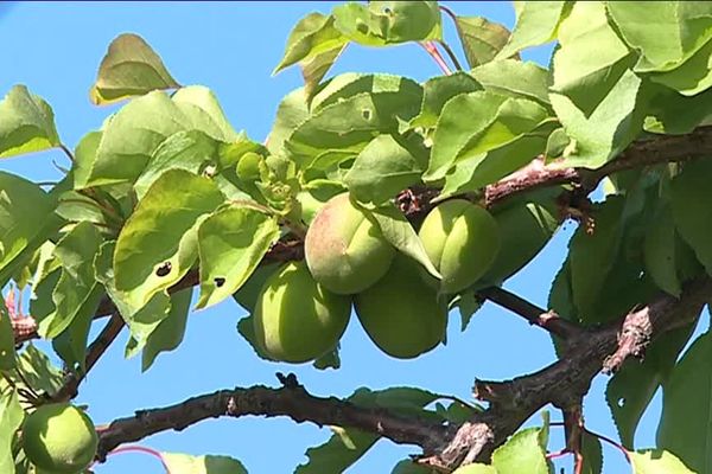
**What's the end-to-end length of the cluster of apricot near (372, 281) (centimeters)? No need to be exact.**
It's 10 cm long.

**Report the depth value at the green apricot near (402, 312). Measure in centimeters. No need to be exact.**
Depth: 78 cm.

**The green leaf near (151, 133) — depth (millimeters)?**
I'd estimate 800 mm.

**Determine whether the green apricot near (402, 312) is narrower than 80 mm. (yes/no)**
yes

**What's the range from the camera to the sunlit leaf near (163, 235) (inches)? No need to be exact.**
The depth is 31 in.

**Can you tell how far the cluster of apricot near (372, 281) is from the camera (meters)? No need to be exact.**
Roughly 0.77 m.

